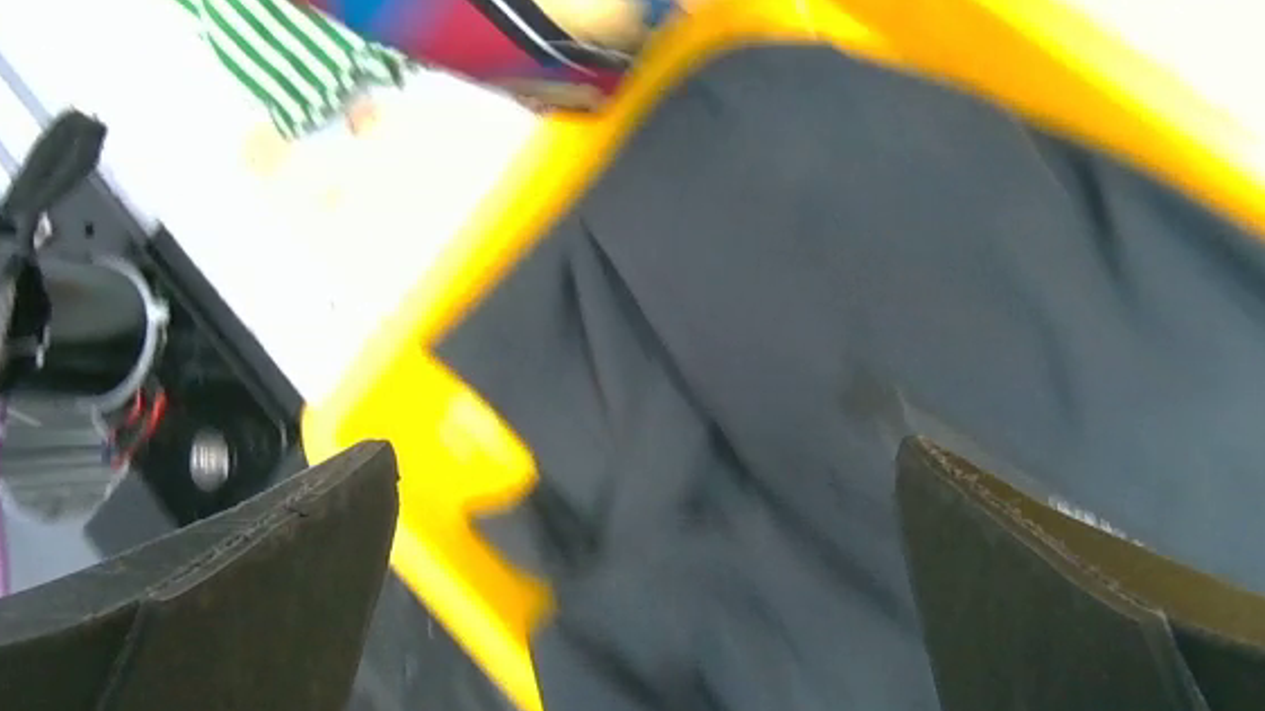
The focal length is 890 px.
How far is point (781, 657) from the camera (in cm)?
24.4
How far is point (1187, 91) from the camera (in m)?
0.22
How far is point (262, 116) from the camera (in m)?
0.38
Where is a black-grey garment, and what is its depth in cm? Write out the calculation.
Position in the image: (824, 235)
Edges: (537, 665), (1226, 223)
Span in the image = √((1226 - 537)² + (665 - 223)²) = 819 px
Real span ≈ 22.0 cm
Depth = focal length · real span / span in the image = 890 · 22.0 / 819 = 23.9 cm
